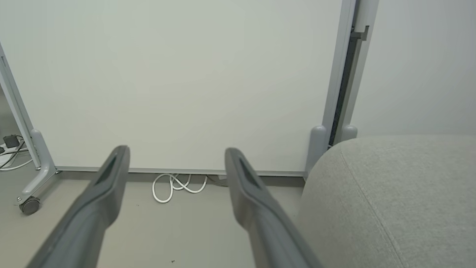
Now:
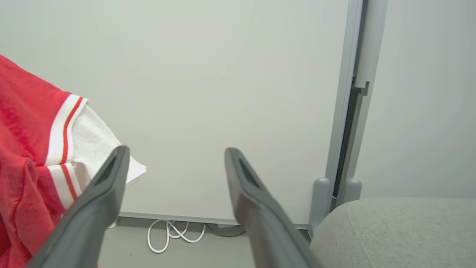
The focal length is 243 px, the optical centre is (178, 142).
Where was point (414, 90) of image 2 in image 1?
[413, 34]
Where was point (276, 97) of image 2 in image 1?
[275, 46]
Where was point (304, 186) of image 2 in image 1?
[301, 134]
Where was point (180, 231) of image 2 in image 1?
[183, 183]
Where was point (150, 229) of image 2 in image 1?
[155, 183]
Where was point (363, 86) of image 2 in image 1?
[362, 30]
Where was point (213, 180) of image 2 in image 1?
[213, 133]
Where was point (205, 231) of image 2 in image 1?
[206, 182]
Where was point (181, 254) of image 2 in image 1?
[184, 205]
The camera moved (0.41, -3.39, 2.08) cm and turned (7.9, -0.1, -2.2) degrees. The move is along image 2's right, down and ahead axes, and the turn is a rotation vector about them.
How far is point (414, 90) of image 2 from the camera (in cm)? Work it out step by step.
Same point in image 1: (413, 34)
Lens distortion: too large to triangulate
Depth by eye ~ 54.7 cm
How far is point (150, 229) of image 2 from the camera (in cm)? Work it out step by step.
Same point in image 1: (155, 183)
Lens distortion: small
Corrected for the turn = (155, 183) rotated by (-7.9, 0.1, 2.2) degrees = (152, 218)
Parallax in y = 218 - 229 = -11 px
Pixels from centre = 218 - 142 = 76 px
Depth = (focal length * move down - pixels from centre * move ahead) / parallax = (243 * (-3.39) - 76 * 2.08) / (-11) = (-823.77 - 158.08) / (-11) = -981.85 / (-11) = 89.3 cm
